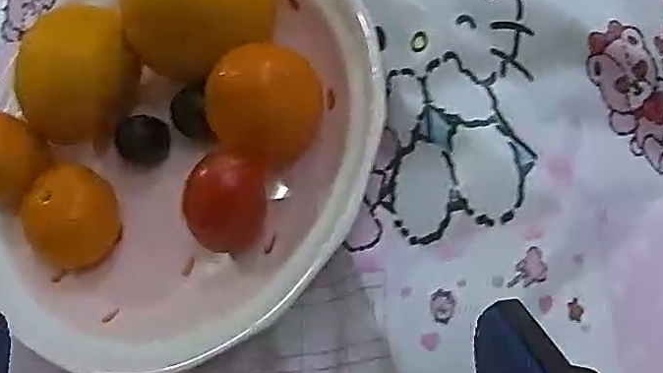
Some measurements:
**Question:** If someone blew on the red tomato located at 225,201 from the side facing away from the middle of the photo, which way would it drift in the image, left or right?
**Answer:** Right

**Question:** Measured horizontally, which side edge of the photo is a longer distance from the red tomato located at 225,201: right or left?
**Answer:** Right

